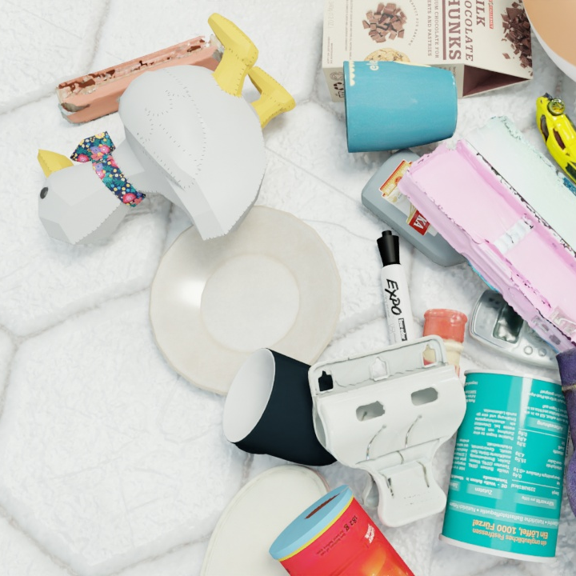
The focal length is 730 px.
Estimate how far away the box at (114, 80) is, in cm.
77.8
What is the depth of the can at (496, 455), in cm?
63.2
